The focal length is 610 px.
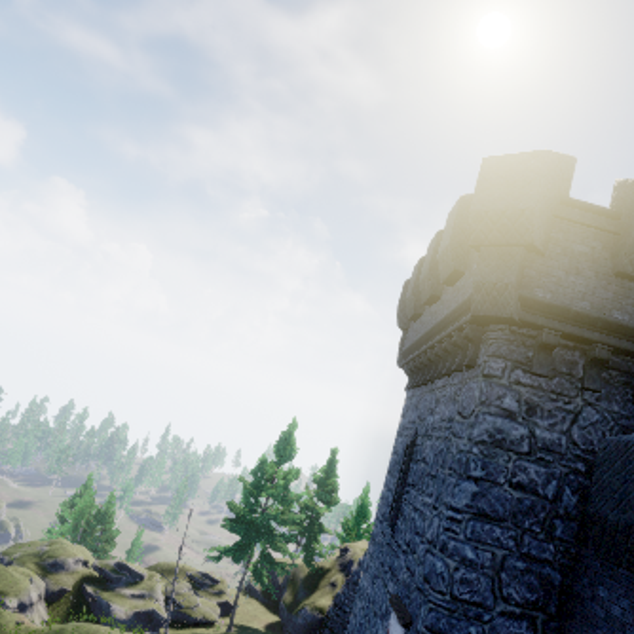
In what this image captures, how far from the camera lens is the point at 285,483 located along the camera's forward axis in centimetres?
3670

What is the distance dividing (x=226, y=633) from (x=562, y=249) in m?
32.9

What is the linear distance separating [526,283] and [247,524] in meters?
29.8

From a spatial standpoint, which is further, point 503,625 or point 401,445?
point 401,445

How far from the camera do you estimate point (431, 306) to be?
17076mm

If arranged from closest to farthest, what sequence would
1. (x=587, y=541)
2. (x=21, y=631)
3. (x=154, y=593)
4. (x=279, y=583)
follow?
(x=587, y=541)
(x=21, y=631)
(x=154, y=593)
(x=279, y=583)

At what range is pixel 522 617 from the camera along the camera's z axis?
10418 mm

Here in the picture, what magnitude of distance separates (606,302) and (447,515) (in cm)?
489

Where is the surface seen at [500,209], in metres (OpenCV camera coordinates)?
(3.47, -2.00, 11.15)

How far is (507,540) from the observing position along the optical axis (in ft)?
34.9

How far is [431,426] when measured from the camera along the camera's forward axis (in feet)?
48.6

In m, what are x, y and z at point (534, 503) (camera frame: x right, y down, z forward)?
(3.93, 3.34, 10.75)

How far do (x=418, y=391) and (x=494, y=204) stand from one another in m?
8.25

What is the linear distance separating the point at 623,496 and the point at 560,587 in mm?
2941

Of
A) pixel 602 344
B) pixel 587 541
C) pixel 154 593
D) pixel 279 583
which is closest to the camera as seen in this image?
pixel 587 541

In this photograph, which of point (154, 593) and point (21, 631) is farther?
point (154, 593)

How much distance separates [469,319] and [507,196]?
253cm

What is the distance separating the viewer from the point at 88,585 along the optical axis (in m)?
34.7

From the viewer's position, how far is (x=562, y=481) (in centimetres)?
1083

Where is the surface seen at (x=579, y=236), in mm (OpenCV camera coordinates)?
(4987, -1518, 11164)

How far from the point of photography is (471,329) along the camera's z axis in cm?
1223

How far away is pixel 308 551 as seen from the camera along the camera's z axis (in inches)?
1733

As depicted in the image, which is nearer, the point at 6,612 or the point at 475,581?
the point at 475,581
